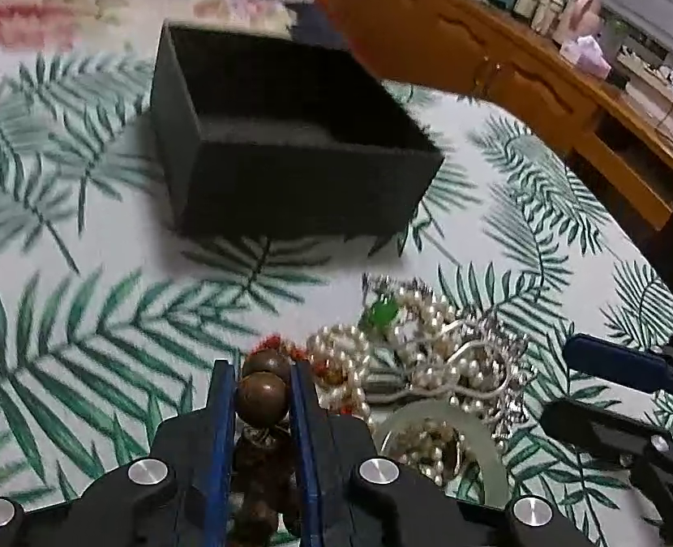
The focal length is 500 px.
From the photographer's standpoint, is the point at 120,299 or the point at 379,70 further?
the point at 379,70

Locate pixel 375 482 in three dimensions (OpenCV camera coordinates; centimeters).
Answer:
(0.7, 3.4, 7.7)

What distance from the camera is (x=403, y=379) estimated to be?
21.4 centimetres

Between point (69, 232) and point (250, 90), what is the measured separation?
159mm

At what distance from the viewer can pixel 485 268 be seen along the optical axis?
0.971 feet

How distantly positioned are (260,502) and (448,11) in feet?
5.890

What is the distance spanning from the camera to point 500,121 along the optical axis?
0.496 meters

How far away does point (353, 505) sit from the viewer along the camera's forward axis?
76mm

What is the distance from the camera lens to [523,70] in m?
1.379

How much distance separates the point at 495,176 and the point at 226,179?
0.862 ft

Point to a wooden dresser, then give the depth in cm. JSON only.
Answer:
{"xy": [507, 64], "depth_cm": 142.0}

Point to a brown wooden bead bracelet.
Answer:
(262,398)

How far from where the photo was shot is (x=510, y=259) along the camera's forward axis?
12.41 inches

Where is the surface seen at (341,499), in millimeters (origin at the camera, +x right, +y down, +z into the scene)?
(2, 37, 77)

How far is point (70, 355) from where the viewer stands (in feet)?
0.533

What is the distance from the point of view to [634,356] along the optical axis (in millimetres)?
195

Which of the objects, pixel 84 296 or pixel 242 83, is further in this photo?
pixel 242 83

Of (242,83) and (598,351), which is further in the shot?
(242,83)

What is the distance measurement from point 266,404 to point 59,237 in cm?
14.5
